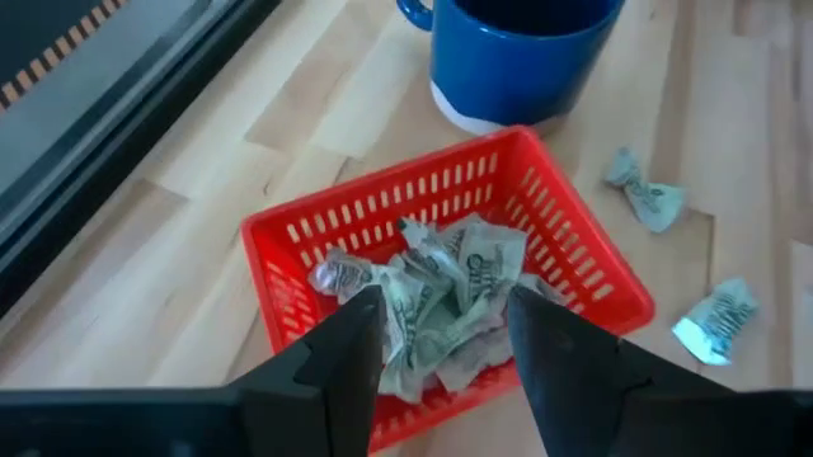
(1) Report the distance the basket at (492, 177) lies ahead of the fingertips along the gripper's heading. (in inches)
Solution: 5.3 inches
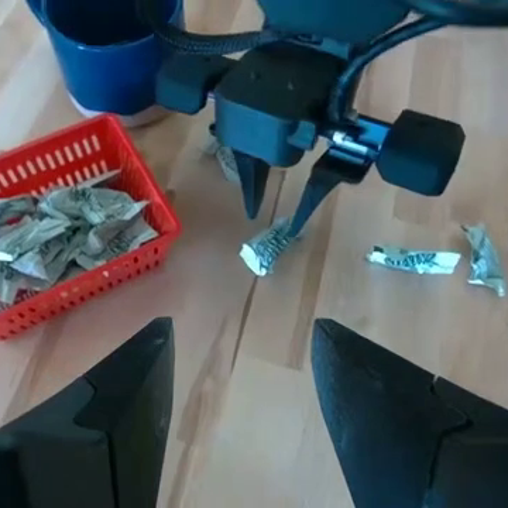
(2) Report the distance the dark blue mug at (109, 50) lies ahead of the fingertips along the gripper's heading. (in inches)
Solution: 9.8 inches
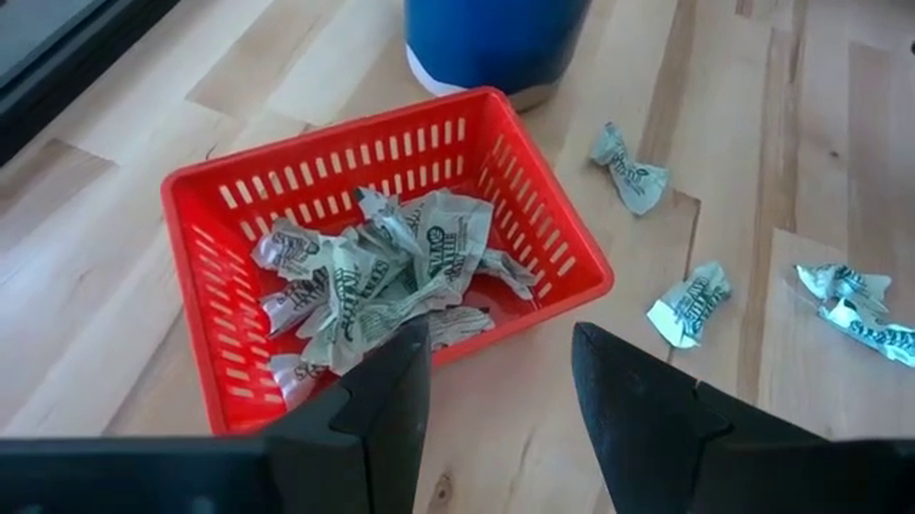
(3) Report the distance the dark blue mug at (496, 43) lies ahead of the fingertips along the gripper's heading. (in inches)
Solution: 6.4 inches
